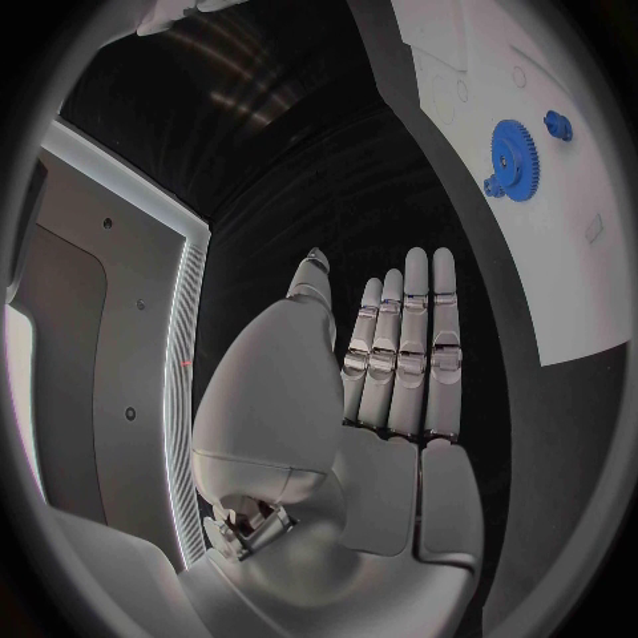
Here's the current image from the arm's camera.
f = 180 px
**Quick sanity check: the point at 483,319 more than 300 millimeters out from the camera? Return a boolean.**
true

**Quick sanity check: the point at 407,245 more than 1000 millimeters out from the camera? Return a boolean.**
false

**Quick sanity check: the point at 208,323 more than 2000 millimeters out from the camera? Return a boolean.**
false

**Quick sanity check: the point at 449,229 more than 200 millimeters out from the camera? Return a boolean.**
true

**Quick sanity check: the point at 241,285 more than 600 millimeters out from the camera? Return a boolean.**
true

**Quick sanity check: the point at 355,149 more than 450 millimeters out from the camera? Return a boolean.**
true

